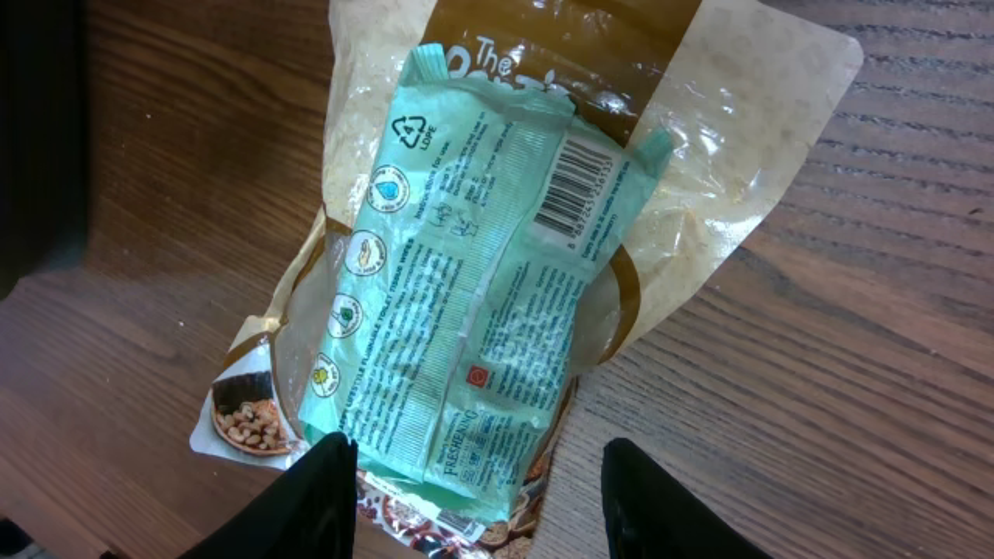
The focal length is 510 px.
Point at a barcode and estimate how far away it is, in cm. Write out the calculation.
Pixel: (581, 170)
Edges: (554, 229), (592, 144)
Apparent span = sqrt((592 - 554)**2 + (229 - 144)**2) = 93 px
Actual span ~ 2.5 cm
Depth = focal length * actual span / apparent span = 510 * 2.5 / 93 = 13.7 cm
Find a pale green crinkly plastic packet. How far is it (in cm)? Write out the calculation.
Pixel: (508, 193)
Edges: (393, 482), (543, 93)
Apparent span = sqrt((543 - 393)**2 + (482 - 93)**2) = 417 px
Actual span ~ 12.0 cm
Depth = focal length * actual span / apparent span = 510 * 12.0 / 417 = 14.7 cm
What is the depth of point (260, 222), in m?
0.225
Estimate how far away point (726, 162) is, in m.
0.140
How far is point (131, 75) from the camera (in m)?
0.234
